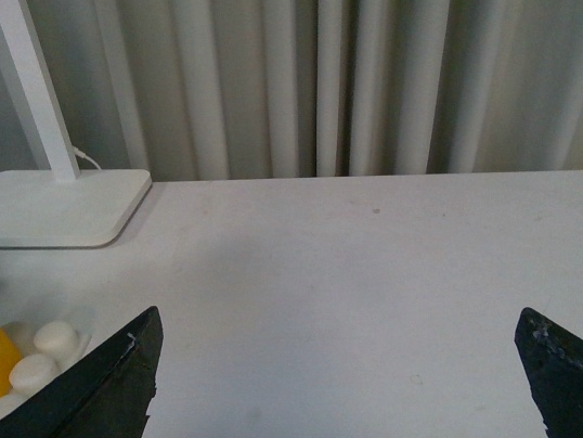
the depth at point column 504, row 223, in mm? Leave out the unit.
463

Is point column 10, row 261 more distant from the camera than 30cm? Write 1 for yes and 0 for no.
1

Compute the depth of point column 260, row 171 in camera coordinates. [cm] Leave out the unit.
63.1

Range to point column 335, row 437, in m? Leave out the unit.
0.261

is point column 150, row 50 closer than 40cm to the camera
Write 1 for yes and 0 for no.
0

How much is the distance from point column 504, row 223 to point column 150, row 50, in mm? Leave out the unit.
467

